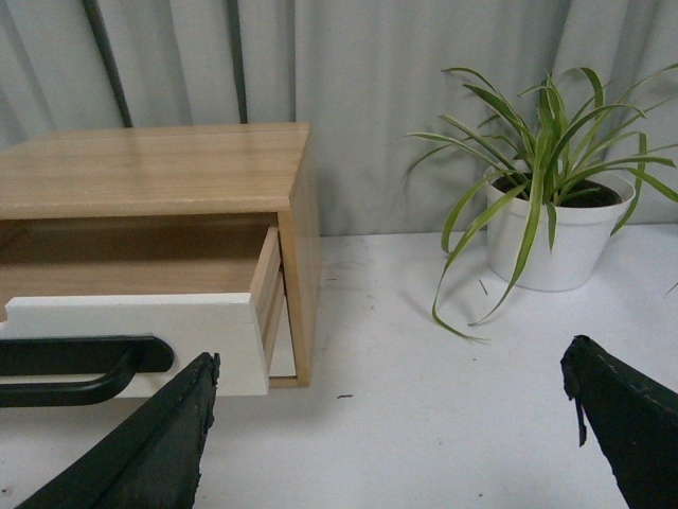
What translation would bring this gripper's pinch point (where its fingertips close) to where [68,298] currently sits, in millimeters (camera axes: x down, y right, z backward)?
(0, -162, -137)

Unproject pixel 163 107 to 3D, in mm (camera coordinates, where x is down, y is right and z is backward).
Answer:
(-210, -243, -579)

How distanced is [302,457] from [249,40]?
1.586ft

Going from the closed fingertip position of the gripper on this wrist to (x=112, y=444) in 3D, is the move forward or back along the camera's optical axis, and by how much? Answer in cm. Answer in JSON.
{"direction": "back", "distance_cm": 2.7}

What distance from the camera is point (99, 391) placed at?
22.5 cm

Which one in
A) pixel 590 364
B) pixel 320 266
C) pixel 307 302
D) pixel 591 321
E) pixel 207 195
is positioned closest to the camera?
pixel 590 364

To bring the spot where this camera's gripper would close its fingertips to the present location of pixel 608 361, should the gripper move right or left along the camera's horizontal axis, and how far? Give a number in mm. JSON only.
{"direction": "right", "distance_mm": 47}

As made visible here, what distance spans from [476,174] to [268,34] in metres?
0.360

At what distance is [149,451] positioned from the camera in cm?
7.6

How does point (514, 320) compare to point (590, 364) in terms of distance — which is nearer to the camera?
point (590, 364)

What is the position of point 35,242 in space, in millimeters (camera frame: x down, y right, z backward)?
(-18, -317, -436)

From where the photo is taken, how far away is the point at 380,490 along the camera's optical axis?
0.343 metres

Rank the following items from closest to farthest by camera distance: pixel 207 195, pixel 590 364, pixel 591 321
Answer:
pixel 590 364 < pixel 207 195 < pixel 591 321

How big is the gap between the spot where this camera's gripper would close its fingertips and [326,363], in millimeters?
380

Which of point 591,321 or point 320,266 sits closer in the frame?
point 591,321

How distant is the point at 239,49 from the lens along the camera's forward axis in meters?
0.549

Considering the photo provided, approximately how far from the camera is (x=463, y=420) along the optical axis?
0.398m

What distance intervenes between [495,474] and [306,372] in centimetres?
19.2

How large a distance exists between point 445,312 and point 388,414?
180 mm

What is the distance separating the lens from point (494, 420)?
39.8 centimetres

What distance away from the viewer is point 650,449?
0.073m

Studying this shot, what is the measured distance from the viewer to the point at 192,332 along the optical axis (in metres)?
0.243

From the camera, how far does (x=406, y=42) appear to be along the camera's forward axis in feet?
1.799

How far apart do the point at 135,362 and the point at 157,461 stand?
0.615ft

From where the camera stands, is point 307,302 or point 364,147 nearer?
point 307,302

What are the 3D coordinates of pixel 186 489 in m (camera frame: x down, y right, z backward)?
(0.048, -0.032, -0.088)

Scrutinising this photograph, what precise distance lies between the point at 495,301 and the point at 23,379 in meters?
0.499
